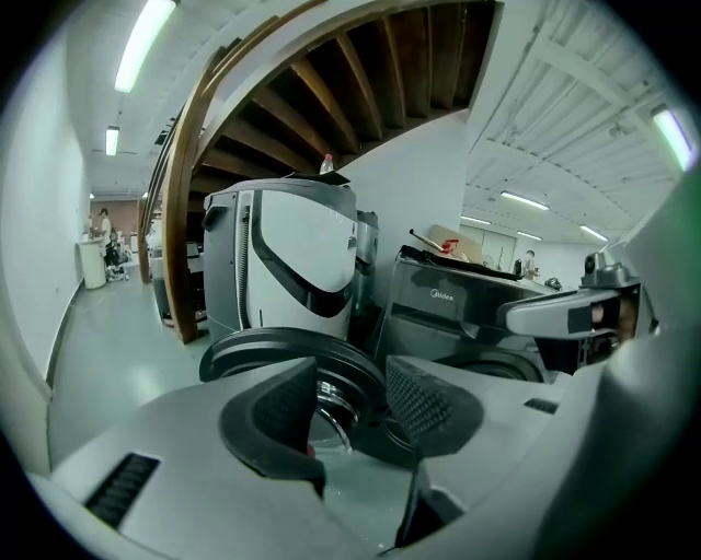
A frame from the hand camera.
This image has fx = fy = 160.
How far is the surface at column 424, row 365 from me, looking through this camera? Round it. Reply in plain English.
The z-distance from the camera to the surface at column 424, row 365 is 0.1 m.
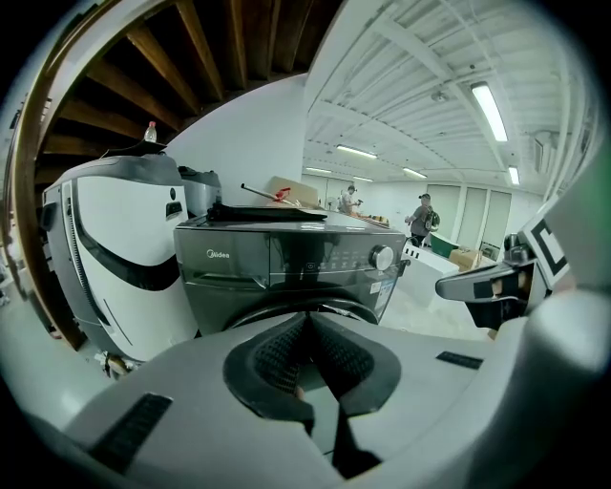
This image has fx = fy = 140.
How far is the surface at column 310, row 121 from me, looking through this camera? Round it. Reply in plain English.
The z-distance from the camera to the surface at column 310, row 121 is 2.7 m.
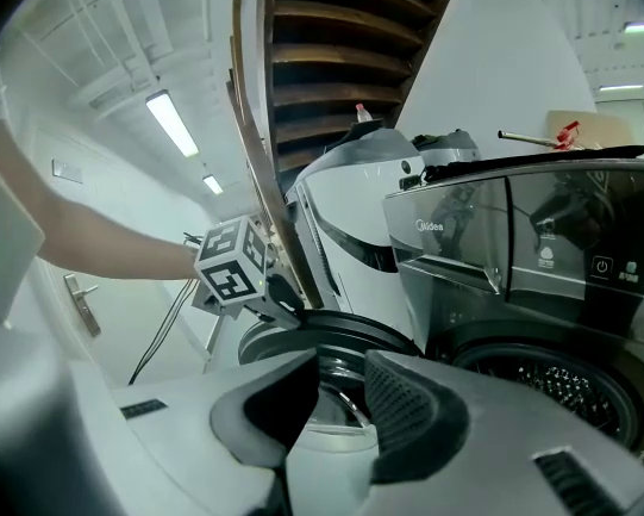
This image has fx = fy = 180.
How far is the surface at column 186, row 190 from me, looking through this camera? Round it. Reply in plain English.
The z-distance from the camera to the surface at column 186, row 190 is 3.3 m.
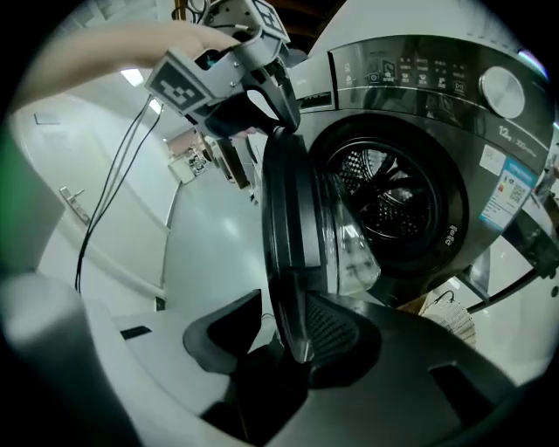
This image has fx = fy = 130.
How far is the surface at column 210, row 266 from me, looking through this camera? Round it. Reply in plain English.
The z-distance from the camera to the surface at column 210, row 266 is 1.2 m.
